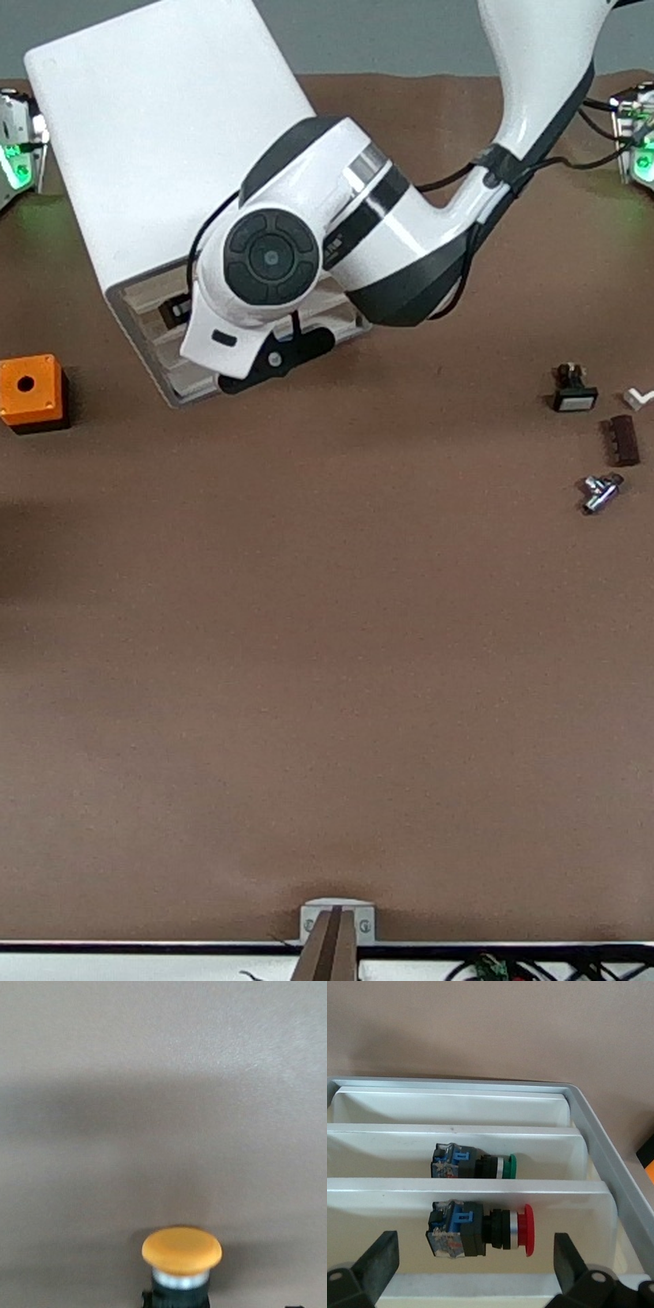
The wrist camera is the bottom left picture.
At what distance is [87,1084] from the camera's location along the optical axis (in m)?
0.204

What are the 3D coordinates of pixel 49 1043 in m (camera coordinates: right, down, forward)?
(-0.056, -0.050, 0.203)

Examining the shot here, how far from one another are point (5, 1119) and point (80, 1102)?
40 millimetres

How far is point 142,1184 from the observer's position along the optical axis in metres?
0.211

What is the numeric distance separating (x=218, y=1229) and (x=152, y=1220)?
3.7cm

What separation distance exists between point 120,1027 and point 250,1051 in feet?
0.214

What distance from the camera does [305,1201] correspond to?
206mm

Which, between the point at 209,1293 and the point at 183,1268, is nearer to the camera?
the point at 183,1268

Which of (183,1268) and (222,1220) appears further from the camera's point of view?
(222,1220)

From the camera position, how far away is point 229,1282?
8.54 inches

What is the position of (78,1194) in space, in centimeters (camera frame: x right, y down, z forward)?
(-4.5, 2.7, 21.4)

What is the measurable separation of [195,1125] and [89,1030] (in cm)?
7.0

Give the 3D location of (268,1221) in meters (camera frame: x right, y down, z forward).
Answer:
(0.058, 0.043, 0.209)

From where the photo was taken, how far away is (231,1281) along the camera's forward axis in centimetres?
21.7

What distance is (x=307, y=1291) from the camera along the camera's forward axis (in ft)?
0.701

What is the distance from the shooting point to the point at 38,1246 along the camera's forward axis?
0.220m

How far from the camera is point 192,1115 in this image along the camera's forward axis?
0.666 ft

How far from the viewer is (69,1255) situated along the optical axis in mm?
220

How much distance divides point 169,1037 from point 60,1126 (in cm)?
7.2
